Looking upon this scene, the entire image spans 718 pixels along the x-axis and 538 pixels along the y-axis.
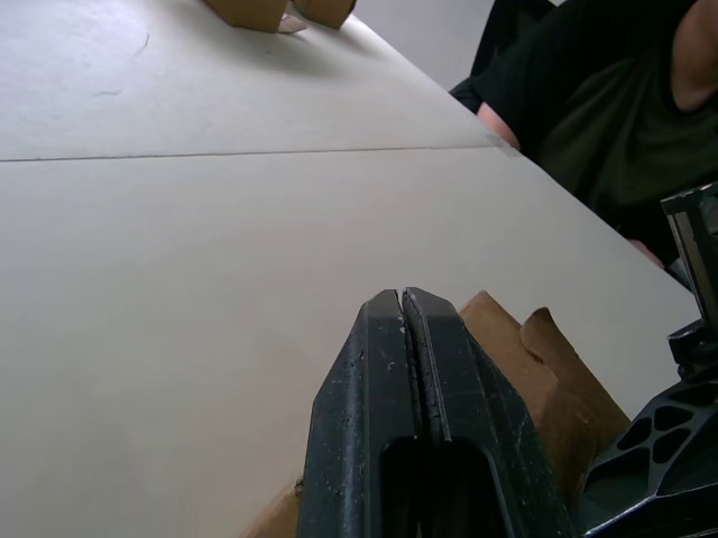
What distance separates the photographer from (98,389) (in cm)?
12.8

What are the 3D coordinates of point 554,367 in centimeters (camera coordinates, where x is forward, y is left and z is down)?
(12.2, -5.5, 2.8)

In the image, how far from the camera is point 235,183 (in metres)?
0.237

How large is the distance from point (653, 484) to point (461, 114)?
0.609 metres

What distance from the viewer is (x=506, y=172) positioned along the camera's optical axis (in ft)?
1.780

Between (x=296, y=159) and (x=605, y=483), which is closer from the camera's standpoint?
(x=605, y=483)

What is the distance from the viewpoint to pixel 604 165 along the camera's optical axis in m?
0.740

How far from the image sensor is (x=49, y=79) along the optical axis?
0.226 meters

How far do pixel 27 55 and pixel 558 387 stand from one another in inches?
11.53

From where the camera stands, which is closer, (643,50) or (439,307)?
(439,307)

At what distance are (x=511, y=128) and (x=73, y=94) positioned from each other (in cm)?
68.9

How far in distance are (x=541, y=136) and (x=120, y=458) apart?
2.642 feet

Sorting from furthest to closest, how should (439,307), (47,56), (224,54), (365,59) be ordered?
1. (365,59)
2. (224,54)
3. (47,56)
4. (439,307)

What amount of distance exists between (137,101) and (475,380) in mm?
258

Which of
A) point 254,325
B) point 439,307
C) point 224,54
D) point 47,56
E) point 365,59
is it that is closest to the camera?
point 439,307

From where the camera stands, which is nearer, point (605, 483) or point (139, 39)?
point (605, 483)

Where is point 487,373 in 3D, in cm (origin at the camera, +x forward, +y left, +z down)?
(6.8, -2.0, 1.7)

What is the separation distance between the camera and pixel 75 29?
273mm

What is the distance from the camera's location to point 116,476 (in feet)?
0.373

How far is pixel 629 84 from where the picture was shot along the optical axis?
2.305 ft

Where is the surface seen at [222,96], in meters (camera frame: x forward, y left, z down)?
(0.300, 0.093, -0.115)

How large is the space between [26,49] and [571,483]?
12.27 inches

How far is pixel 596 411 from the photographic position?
120 mm
